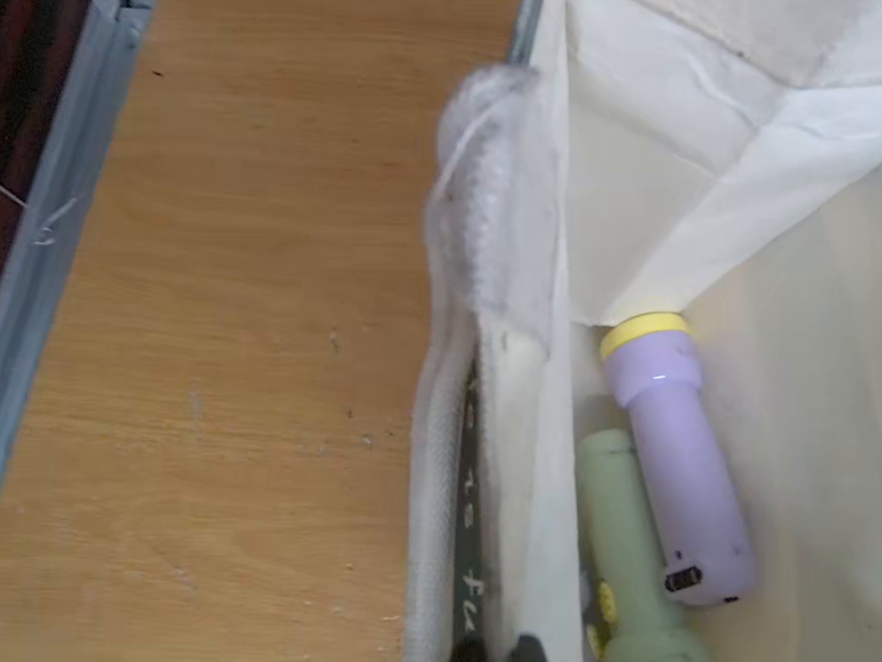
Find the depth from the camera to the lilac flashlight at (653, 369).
Close to 259 mm.
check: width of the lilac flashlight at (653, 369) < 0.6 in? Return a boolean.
False
